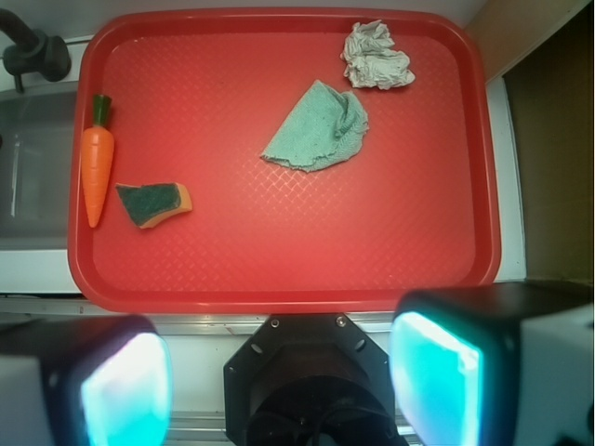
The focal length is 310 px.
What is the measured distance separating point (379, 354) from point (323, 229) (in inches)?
4.77

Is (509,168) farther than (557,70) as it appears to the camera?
Yes

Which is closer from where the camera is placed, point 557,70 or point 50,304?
point 557,70

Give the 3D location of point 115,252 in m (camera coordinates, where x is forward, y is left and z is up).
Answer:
(0.292, 0.161, -0.024)

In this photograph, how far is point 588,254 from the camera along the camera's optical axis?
9.07 inches

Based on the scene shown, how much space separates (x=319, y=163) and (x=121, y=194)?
0.598ft

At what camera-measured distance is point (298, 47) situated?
1.013ft

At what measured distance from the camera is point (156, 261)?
0.291 m

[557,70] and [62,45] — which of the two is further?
[62,45]

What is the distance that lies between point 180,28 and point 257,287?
0.275 meters

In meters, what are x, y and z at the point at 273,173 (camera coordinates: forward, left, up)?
(0.298, 0.008, 0.052)

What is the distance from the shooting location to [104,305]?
27.7 cm

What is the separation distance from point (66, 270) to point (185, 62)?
241mm

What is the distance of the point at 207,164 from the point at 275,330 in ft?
0.553

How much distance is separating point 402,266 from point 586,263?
0.511 feet

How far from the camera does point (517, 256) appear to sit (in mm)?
295

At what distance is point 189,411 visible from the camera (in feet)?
0.923

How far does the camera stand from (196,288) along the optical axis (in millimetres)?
290

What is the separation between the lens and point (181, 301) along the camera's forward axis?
0.915 feet

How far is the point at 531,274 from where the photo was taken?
0.292 m

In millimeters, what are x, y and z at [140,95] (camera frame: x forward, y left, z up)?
(304, 144, 135)
